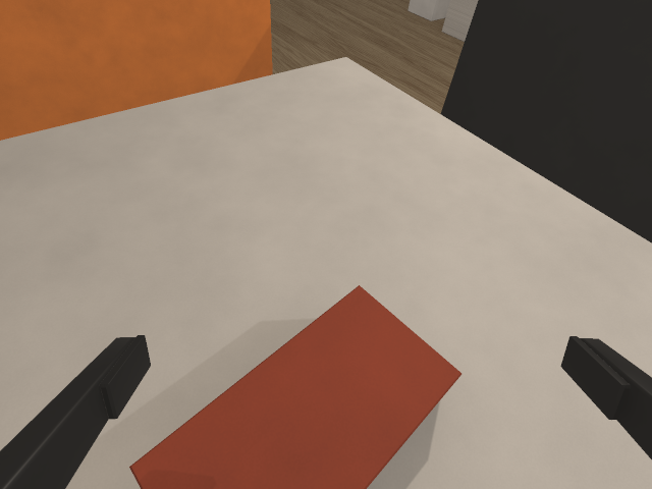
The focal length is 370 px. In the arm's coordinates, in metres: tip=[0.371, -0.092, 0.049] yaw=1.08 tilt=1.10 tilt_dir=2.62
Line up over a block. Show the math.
Block: pixel (311, 410)
Where the gripper would land if lowered vertically: (336, 418)
Error right in the image ≈ -0.009 m
Error up in the image ≈ 0.003 m
Image right, in the arm's axes = (cos(yaw), sin(yaw)) = (cos(1.08), sin(1.08)) = (0.471, 0.882)
Image up, in the arm's axes = (-sin(yaw), cos(yaw)) = (-0.882, 0.471)
Move = error right * image right + error up * image up = -0.009 * (0.471, 0.882) + 0.003 * (-0.882, 0.471) = (-0.007, -0.007) m
New position = tip + move = (0.371, -0.092) + (-0.007, -0.007) = (0.364, -0.099) m
Distance to move = sqrt((-0.007)^2 + (-0.007)^2) = 0.010 m
Lined up already (within 0.02 m)? 0.010 < 0.02, so yes
